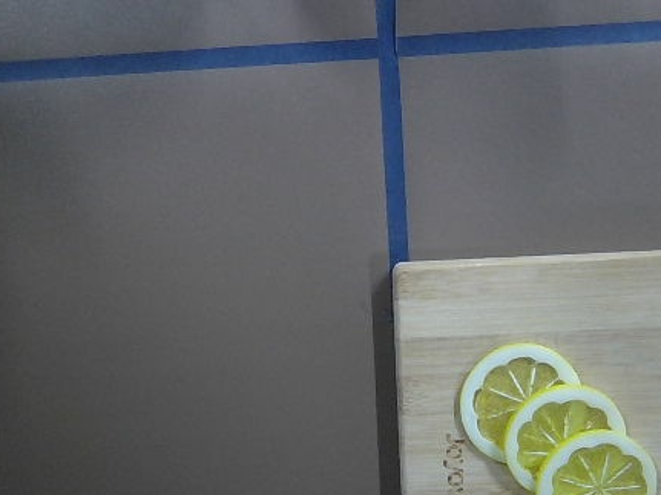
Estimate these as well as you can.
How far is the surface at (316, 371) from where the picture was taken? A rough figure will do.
14 in
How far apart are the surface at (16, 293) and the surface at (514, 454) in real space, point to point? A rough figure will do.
10 in
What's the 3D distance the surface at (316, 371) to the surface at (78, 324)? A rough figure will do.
5 in
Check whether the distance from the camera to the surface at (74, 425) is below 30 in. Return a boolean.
true
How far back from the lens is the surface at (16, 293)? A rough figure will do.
15 in
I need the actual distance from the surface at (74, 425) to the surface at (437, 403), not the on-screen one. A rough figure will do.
7 in
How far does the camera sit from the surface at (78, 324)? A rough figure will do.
15 in
